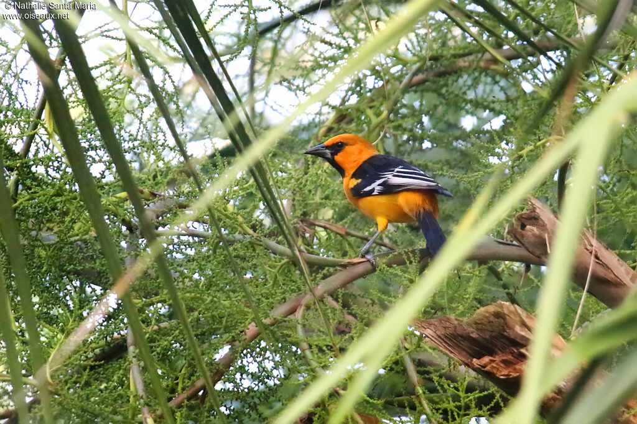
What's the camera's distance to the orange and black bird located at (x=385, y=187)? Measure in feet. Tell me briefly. Looks like 5.3 ft.
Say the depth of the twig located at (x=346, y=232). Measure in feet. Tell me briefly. Somewhere near 4.6 ft.
